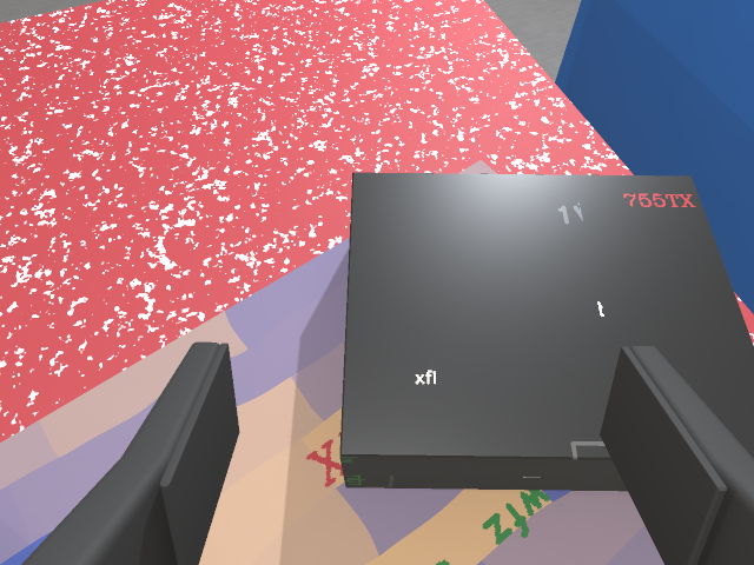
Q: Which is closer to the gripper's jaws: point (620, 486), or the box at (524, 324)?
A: box at (524, 324)
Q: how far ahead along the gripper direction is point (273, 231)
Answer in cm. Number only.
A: 25
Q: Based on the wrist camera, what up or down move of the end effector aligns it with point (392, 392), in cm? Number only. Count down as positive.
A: 9
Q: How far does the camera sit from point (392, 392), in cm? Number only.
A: 25
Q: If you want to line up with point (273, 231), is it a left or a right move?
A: left
